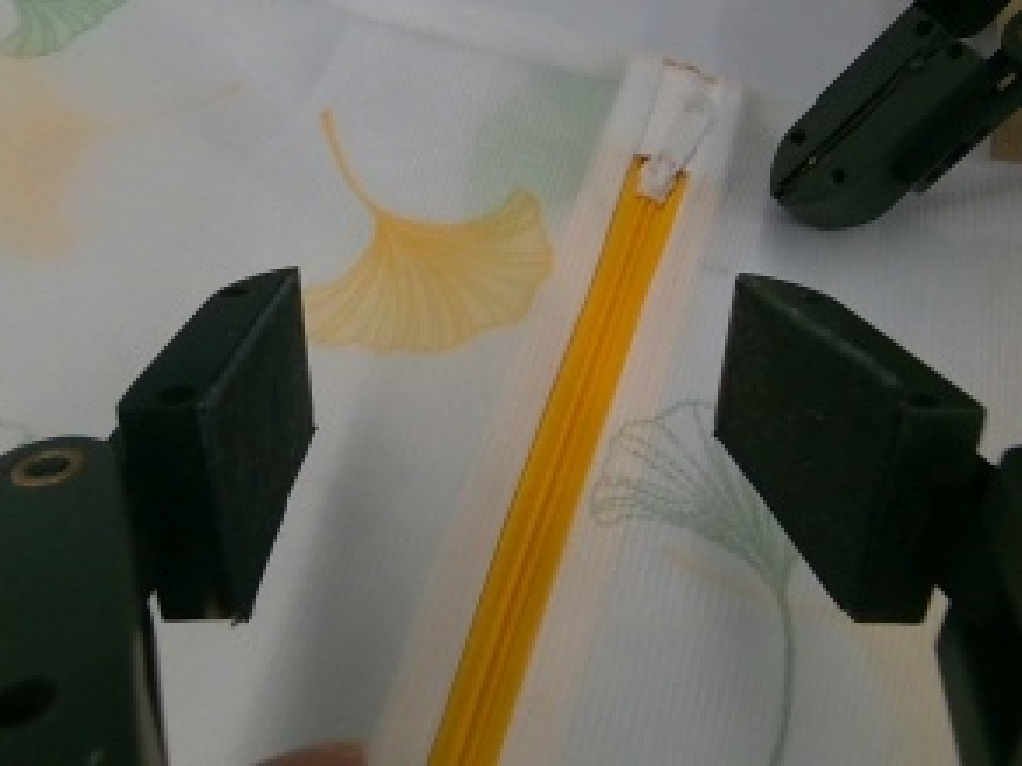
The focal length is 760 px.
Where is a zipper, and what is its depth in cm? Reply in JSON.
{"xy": [684, 110], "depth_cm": 16.6}
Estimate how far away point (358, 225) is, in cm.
15.1
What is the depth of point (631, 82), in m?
0.171
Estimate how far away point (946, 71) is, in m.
0.129
